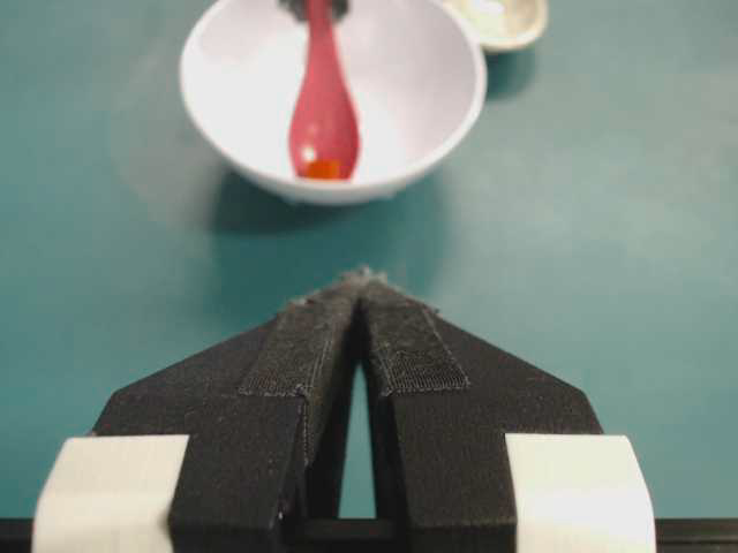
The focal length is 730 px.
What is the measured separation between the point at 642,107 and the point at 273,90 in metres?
0.11

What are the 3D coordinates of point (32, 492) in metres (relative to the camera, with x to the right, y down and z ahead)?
(-0.073, 0.050, 0.164)

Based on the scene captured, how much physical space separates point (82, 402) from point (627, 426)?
131 millimetres

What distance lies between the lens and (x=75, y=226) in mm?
200

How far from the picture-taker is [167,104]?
0.730 ft

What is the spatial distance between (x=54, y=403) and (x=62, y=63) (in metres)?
0.11

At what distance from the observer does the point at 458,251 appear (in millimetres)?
199

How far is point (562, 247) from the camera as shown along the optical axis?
0.657ft

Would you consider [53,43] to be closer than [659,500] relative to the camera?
No

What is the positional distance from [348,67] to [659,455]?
0.14 meters

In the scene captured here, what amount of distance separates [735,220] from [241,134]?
14.0cm

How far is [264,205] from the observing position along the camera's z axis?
0.20 m

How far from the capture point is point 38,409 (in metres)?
0.17

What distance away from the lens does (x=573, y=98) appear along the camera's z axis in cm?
22.8

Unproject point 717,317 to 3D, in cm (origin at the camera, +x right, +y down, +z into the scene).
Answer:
(9.4, 1.2, 19.0)

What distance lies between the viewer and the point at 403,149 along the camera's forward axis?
0.670ft

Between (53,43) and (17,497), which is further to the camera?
(53,43)

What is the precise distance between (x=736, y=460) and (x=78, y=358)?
160 mm

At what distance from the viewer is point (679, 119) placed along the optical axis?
0.22 meters

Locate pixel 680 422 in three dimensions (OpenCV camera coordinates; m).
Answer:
(0.078, 0.036, 0.176)
